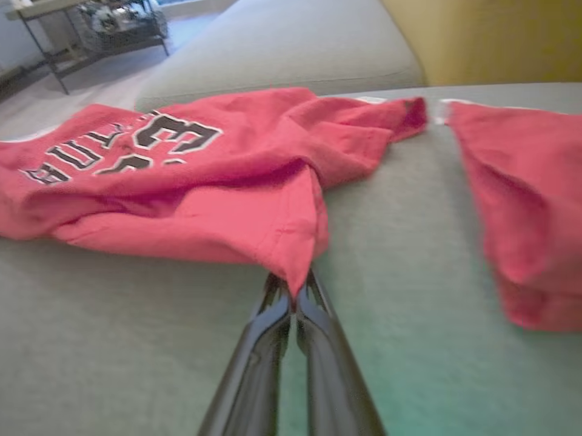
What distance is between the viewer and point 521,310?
12.5 cm

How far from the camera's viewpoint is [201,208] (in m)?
0.150

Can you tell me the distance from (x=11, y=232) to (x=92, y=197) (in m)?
0.058

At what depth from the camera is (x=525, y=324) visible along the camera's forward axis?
12.2 centimetres

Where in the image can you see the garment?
(193, 175)

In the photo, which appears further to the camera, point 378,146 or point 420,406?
point 378,146

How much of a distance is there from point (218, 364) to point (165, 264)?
0.073m

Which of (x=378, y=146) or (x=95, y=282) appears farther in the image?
(x=378, y=146)

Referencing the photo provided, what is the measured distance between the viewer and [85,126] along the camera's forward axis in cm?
28.6

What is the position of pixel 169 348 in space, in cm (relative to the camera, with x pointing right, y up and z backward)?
(-6.0, -6.4, -14.1)

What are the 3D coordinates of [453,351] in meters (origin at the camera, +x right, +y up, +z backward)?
(0.070, -0.058, -0.125)

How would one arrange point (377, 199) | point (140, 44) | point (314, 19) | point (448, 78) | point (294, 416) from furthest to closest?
point (140, 44)
point (314, 19)
point (448, 78)
point (377, 199)
point (294, 416)

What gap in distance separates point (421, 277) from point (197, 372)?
118 millimetres

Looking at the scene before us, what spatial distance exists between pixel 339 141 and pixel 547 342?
163 mm

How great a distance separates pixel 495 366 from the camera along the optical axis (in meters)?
0.119

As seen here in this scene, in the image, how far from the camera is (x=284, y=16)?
0.791 metres

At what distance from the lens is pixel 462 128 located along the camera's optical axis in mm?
167

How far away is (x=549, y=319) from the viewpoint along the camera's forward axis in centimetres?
11.8
